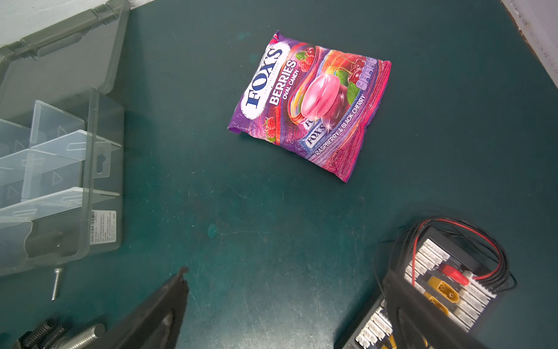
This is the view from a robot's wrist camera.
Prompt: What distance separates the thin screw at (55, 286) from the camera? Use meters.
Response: about 0.266 meters

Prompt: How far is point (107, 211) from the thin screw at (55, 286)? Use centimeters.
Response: about 12.0 centimeters

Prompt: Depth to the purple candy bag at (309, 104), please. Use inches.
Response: about 8.4 inches

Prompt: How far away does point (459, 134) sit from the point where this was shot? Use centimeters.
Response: about 20.3 centimeters

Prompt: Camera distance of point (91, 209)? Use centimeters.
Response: about 22.8 centimeters

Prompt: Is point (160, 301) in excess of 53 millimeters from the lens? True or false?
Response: true

